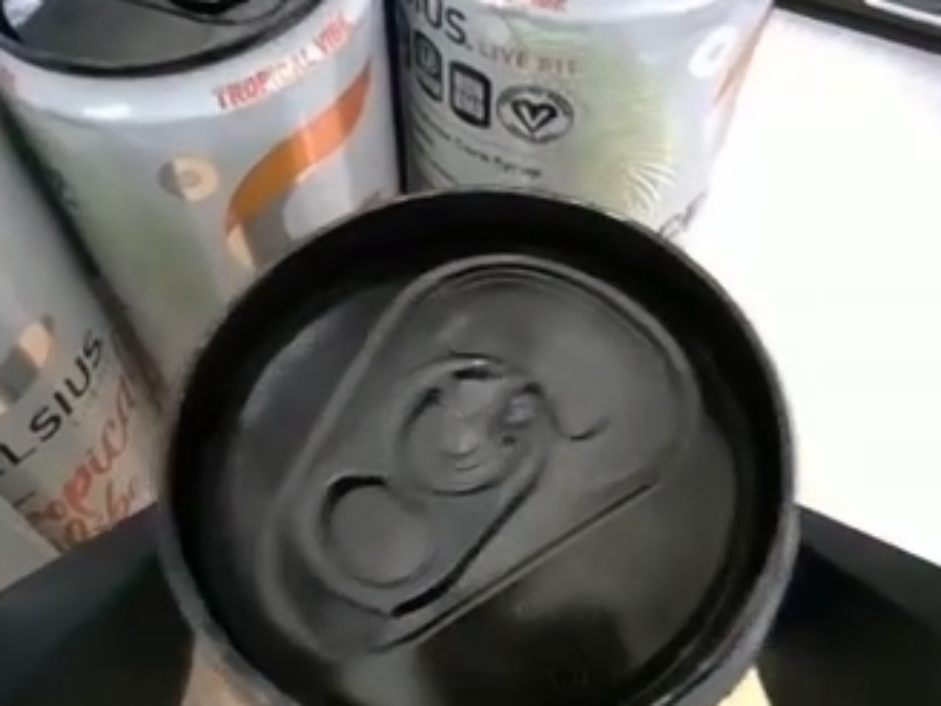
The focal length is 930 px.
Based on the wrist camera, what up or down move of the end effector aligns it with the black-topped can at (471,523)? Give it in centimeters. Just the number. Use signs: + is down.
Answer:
-1.3
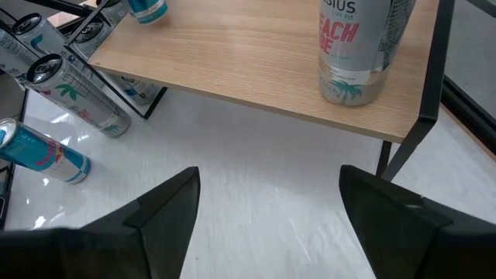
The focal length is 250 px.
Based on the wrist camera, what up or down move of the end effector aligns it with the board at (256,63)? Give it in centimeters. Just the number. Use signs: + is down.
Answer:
-3.8
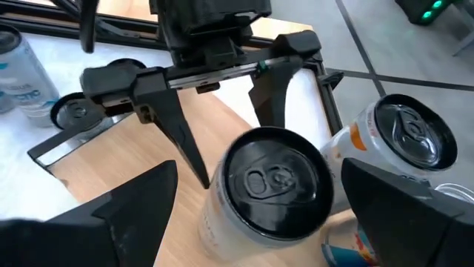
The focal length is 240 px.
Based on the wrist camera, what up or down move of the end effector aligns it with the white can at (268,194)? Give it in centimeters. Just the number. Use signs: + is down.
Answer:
+0.7
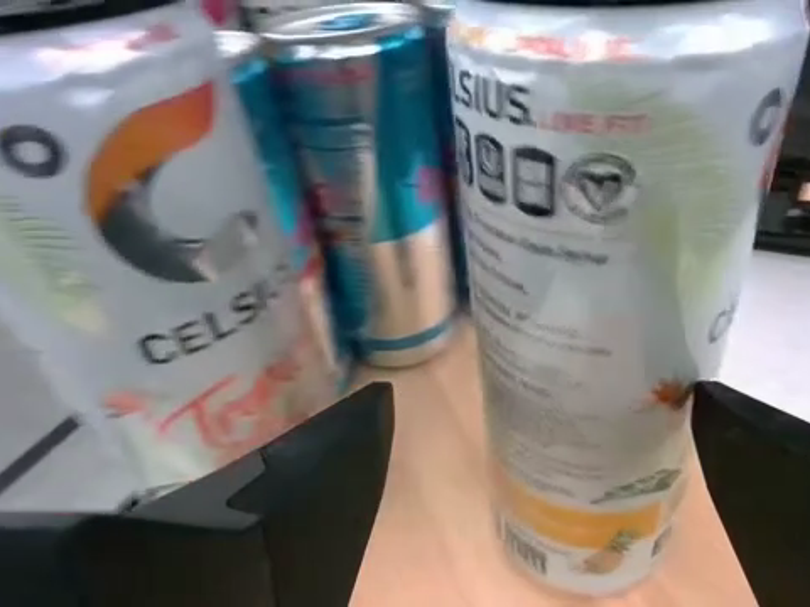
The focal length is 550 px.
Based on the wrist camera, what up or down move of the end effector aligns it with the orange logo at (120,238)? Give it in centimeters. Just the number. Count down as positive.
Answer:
-3.5
